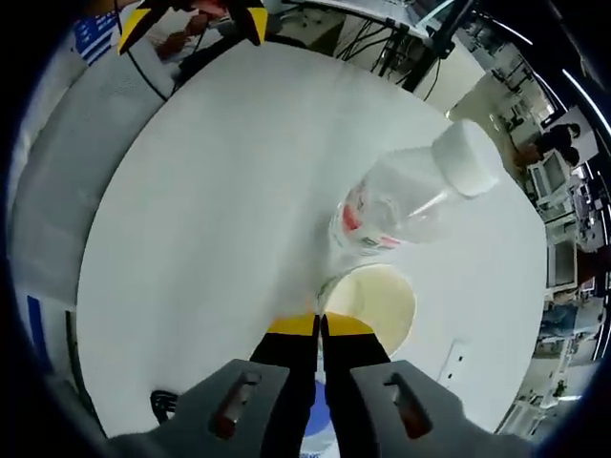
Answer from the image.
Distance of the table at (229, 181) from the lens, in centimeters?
Close to 21.1 cm.

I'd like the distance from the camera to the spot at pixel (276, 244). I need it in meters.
It's about 0.204 m away.

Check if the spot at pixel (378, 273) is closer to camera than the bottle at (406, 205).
nope

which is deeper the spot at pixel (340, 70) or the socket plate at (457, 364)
The spot at pixel (340, 70) is the more distant one.

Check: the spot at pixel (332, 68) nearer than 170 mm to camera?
nope

